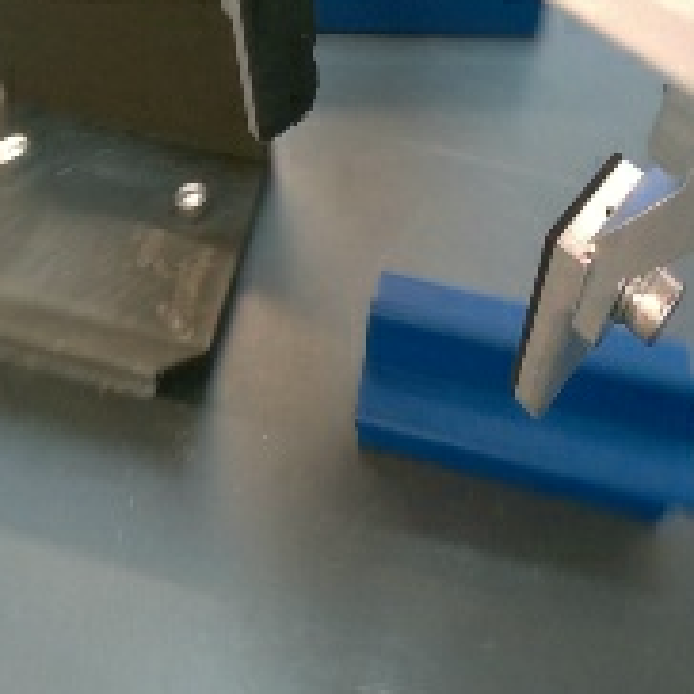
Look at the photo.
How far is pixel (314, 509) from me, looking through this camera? Around 7.4 in.
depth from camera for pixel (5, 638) Around 6.8 in.
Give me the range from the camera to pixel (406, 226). Around 9.3 in.
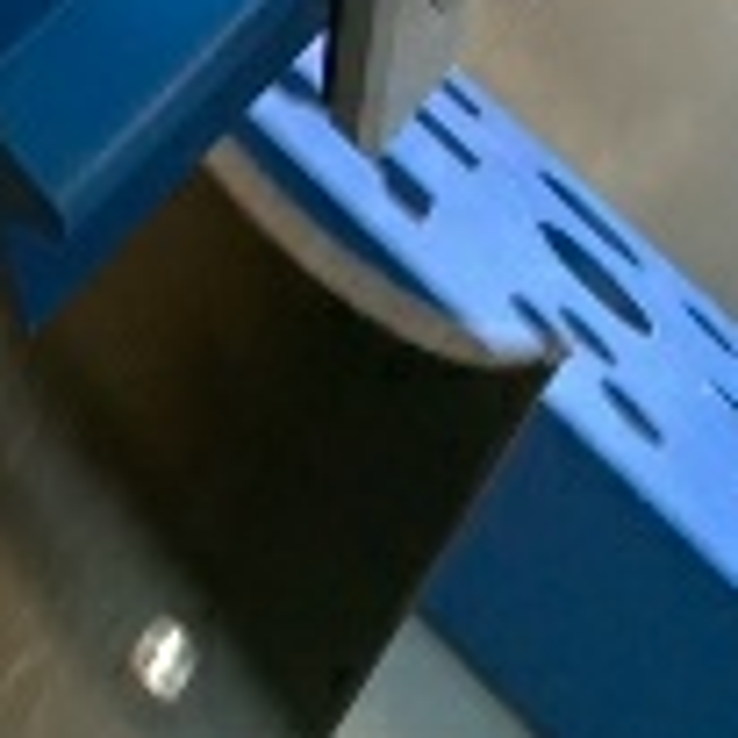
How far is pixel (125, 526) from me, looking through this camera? Around 8.1 in.
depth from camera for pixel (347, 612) Around 7.7 in.
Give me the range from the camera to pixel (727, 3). Around 23.0 in.
